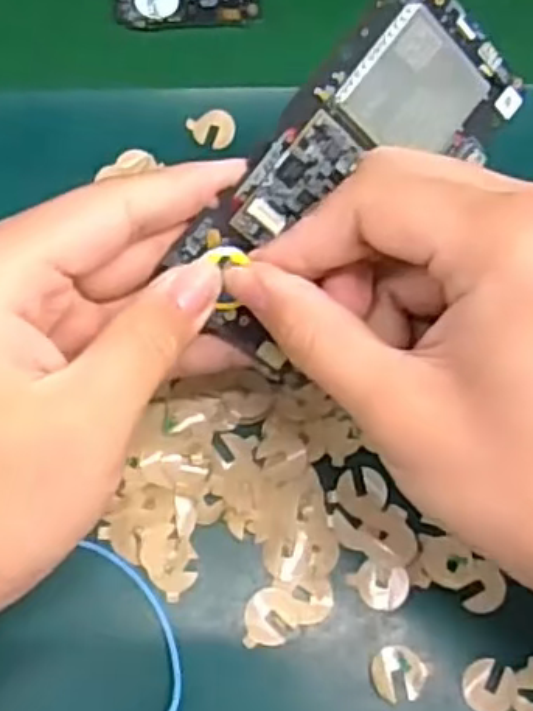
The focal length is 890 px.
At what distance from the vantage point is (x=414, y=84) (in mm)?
274

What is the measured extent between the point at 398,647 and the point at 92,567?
10.6cm

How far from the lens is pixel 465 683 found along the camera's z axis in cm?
31.0

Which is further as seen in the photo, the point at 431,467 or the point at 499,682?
the point at 499,682

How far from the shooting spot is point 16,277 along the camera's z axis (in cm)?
22.3

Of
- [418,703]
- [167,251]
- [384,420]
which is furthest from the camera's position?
[418,703]

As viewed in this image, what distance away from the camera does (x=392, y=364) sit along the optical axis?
23.7cm

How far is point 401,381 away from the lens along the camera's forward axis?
0.770ft

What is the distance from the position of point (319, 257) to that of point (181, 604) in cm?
13.3

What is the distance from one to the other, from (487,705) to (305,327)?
0.487ft

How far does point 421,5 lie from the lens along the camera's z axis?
26.6 cm

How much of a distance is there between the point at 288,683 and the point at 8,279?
0.168 metres

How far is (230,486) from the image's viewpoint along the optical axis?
1.050ft

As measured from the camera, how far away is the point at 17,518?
21.9 cm

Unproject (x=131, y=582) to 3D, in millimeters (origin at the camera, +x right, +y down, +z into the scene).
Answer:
(-46, 77, 307)

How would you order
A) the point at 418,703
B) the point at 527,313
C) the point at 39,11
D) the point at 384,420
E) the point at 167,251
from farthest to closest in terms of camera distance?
the point at 39,11 > the point at 418,703 > the point at 167,251 > the point at 384,420 > the point at 527,313

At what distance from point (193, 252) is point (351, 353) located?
0.195 feet

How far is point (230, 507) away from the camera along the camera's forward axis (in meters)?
0.318

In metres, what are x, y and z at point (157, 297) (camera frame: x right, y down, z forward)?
(-0.031, -0.017, 0.255)

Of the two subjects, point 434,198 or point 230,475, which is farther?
point 230,475

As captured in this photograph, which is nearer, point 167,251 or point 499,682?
point 167,251

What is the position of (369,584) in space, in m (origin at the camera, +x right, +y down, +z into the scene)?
(0.035, 0.078, 0.315)

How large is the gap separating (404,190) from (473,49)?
0.262ft
